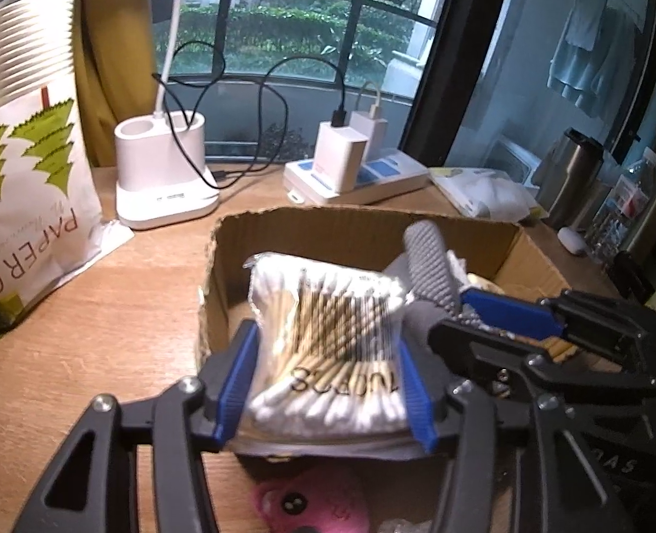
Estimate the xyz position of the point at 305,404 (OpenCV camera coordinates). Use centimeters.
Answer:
(-0.7, 4.3, 8.9)

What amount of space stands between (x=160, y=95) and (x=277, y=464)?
308mm

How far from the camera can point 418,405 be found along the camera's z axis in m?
0.08

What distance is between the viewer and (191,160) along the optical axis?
228 millimetres

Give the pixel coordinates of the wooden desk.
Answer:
(91, 328)

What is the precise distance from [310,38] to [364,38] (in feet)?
0.29

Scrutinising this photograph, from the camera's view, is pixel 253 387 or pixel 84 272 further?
pixel 84 272

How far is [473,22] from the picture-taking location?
310 millimetres

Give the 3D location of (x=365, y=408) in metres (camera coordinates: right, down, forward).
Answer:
(0.013, 0.048, 0.094)

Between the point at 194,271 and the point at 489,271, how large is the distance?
26.6 centimetres

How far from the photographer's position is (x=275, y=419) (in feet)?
0.28

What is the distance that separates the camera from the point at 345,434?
0.297 feet

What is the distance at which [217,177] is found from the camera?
30.0 centimetres

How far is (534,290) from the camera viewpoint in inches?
8.99

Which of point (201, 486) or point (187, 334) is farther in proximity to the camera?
point (187, 334)

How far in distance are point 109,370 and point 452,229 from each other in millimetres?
262

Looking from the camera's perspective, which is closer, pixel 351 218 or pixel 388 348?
pixel 388 348

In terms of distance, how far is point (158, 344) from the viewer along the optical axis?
168mm
